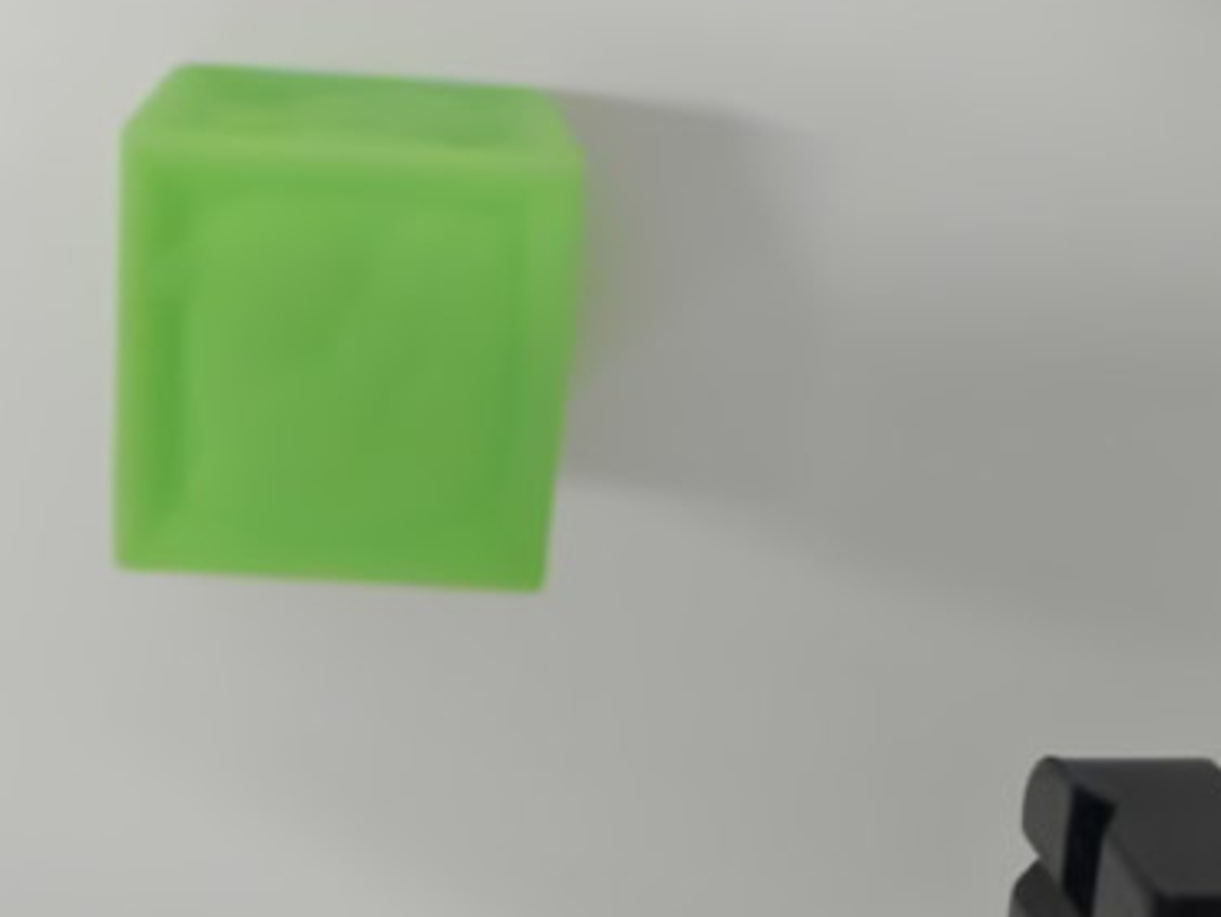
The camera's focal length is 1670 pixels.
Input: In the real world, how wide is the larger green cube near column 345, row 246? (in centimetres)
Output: 5 cm
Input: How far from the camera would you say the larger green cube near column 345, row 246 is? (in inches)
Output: 7 in
